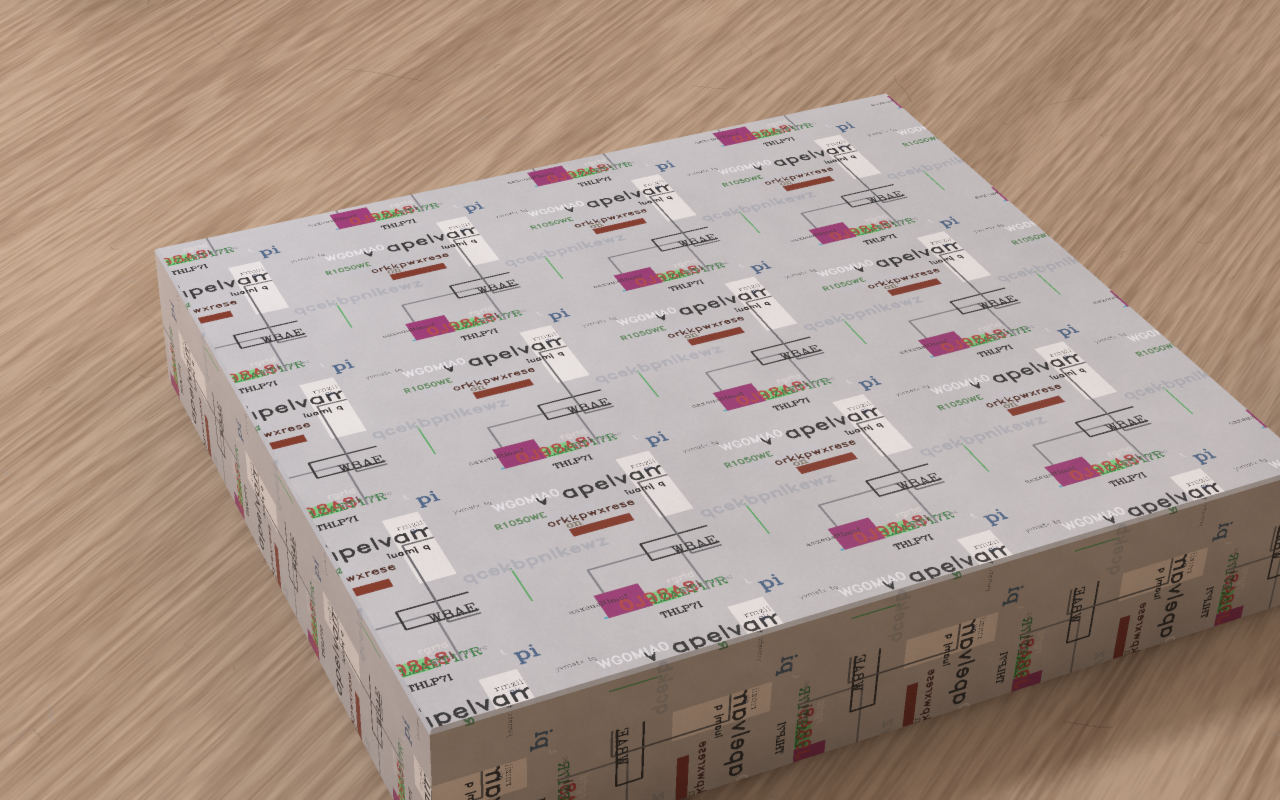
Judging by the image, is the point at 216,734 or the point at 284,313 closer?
the point at 216,734

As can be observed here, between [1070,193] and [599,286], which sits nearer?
[599,286]

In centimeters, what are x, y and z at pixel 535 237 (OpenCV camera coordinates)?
(-2.7, -4.3, 62.7)

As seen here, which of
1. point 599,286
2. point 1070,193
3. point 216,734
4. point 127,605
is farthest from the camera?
point 1070,193

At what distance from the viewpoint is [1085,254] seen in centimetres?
70.6

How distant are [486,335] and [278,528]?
0.237 ft

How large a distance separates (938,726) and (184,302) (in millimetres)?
215

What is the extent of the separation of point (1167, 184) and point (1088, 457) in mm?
213

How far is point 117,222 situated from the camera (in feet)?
2.327

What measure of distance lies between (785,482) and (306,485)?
4.27 inches

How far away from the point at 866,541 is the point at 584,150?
0.850 ft

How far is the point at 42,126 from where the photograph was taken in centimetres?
75.5

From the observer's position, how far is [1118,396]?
1.880 feet

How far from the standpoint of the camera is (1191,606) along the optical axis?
0.560m

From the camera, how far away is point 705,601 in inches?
19.99

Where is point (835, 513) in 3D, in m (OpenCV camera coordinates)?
(0.044, 0.025, 0.534)

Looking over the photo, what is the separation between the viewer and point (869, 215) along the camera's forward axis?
25.17 inches

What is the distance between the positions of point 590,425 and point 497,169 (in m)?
0.199

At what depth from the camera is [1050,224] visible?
72.0 cm

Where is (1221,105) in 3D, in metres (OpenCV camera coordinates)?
(0.191, -0.097, 0.784)

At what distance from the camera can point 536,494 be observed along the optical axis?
1.761ft

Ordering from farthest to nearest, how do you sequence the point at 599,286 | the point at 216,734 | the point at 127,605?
the point at 599,286
the point at 127,605
the point at 216,734

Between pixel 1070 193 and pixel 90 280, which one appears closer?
pixel 90 280
